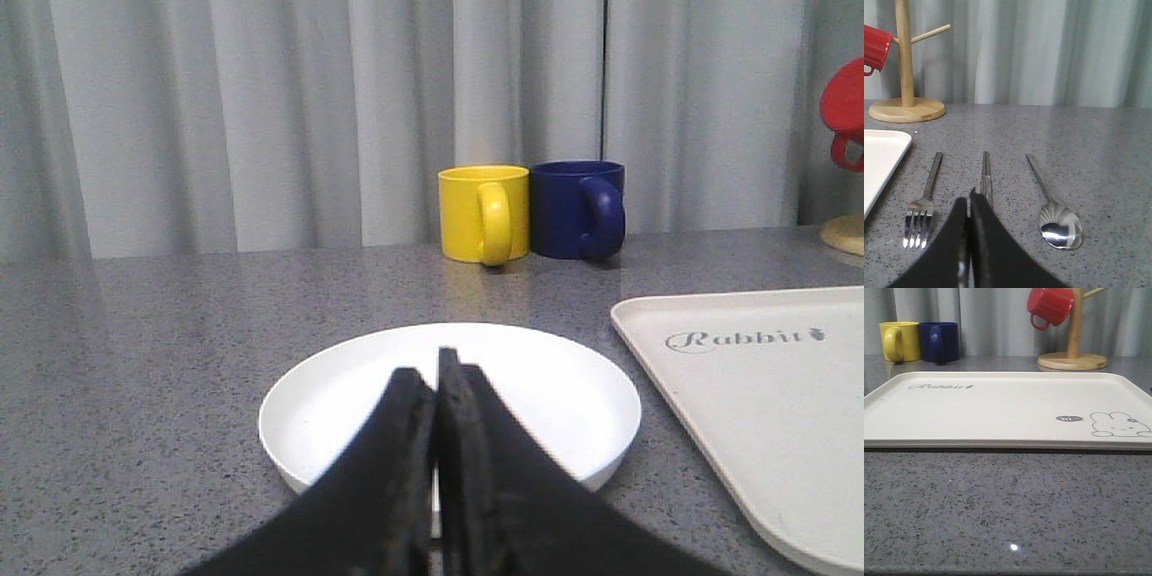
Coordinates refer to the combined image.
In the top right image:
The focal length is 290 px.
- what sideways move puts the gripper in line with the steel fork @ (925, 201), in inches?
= left 1.6
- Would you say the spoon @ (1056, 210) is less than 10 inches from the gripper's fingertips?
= yes
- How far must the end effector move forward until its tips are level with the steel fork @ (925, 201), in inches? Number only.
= 5.5
